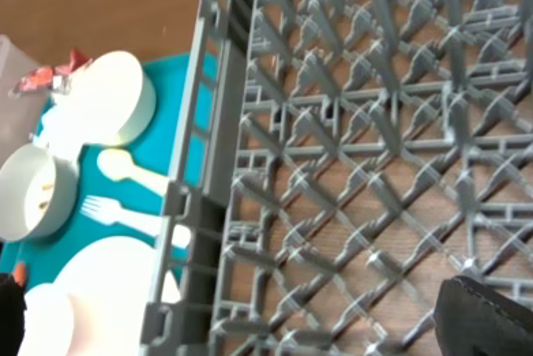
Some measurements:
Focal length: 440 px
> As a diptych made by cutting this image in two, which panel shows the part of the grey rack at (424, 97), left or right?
Right.
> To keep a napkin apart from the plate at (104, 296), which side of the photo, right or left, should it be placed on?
Right.
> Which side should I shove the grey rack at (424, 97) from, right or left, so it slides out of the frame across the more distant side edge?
Right.
